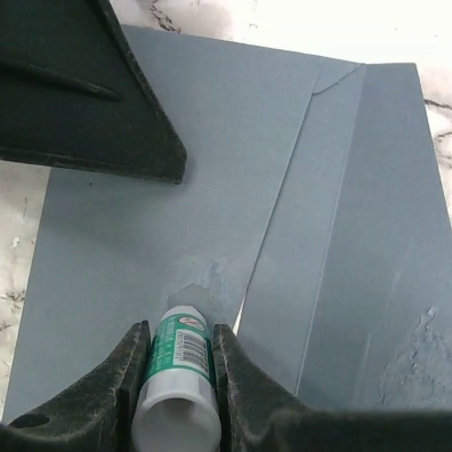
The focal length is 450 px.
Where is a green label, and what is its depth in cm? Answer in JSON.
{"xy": [182, 342], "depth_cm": 12.4}
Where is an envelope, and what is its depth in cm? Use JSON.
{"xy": [306, 216], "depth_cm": 16.8}
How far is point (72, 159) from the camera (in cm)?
13.2
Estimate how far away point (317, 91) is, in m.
0.17
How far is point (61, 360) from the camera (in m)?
0.18
